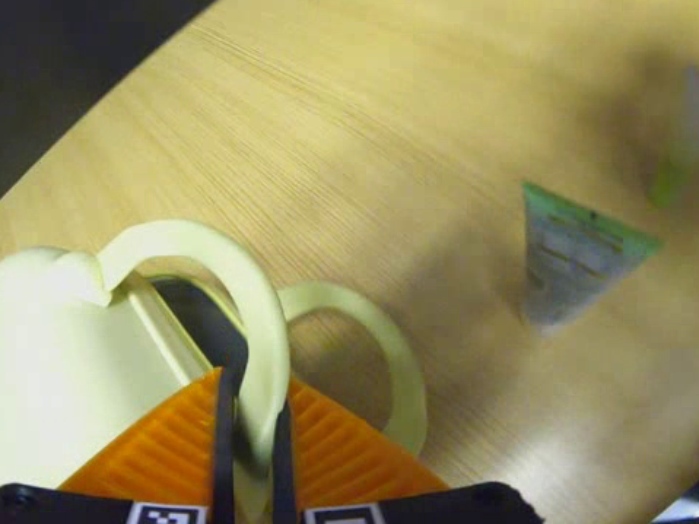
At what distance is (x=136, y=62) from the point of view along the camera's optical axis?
0.527 meters

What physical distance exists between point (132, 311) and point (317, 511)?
0.134 meters

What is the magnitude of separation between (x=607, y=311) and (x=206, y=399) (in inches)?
10.25

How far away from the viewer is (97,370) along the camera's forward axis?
0.507 ft

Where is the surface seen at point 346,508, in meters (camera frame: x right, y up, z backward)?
(0.002, -0.055, -0.080)

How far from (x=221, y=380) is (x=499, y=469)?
216 millimetres

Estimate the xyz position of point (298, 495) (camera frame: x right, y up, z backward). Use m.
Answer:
(-0.008, -0.059, -0.091)

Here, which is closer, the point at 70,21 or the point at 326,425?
the point at 326,425

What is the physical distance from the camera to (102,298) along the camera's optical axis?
171 millimetres

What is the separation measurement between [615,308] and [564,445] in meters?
0.103

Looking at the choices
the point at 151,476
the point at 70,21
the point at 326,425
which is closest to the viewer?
the point at 151,476

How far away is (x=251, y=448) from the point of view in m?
0.121

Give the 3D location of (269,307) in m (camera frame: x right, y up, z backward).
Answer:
(-0.023, -0.016, -0.137)

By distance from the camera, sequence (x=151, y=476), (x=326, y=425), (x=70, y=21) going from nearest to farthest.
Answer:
(x=151, y=476) → (x=326, y=425) → (x=70, y=21)

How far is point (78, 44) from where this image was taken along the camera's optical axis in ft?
1.494

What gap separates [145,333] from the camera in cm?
17.4

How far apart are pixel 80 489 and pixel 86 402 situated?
7.9cm

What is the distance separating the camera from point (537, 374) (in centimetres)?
28.0

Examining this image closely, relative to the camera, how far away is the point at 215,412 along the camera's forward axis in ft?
0.394

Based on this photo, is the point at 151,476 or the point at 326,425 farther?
the point at 326,425

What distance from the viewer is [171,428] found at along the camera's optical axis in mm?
109

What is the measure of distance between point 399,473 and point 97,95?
629 millimetres
